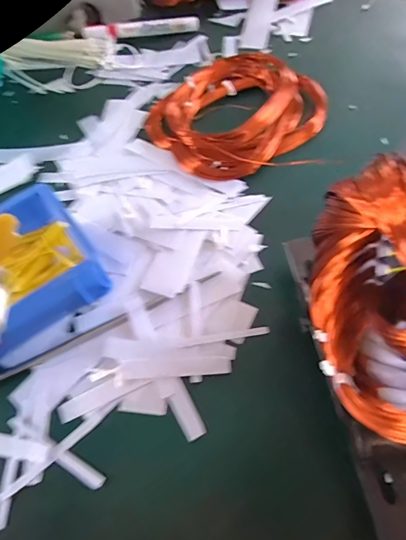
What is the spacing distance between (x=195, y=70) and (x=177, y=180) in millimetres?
170

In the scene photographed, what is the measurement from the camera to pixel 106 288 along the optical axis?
31.1 centimetres

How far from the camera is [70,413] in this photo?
273mm

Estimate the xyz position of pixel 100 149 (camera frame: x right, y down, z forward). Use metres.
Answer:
(-0.107, -0.126, 0.391)

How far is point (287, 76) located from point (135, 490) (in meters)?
0.42

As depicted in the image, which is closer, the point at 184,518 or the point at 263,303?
the point at 184,518

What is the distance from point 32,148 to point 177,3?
31.1 cm

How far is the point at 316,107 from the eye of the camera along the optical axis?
16.19 inches

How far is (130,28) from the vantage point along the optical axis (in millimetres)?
478

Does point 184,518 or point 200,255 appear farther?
point 200,255

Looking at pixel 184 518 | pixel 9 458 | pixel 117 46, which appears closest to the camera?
pixel 184 518

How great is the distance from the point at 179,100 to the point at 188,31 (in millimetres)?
155

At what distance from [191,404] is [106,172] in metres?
0.24

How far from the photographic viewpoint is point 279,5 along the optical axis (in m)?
0.51

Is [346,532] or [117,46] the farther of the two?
[117,46]

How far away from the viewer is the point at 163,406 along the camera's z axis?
26.8 centimetres

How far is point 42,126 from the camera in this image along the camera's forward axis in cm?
42.2

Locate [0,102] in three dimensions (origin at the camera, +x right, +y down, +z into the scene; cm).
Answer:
(-24.2, -20.0, 44.8)

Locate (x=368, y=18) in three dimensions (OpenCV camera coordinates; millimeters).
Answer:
(222, -338, 502)

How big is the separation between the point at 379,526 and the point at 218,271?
0.20 metres

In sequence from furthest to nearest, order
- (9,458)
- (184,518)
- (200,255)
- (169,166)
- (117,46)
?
(117,46)
(169,166)
(200,255)
(9,458)
(184,518)

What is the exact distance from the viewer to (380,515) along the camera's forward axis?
208mm

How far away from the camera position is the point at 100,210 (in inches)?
13.81
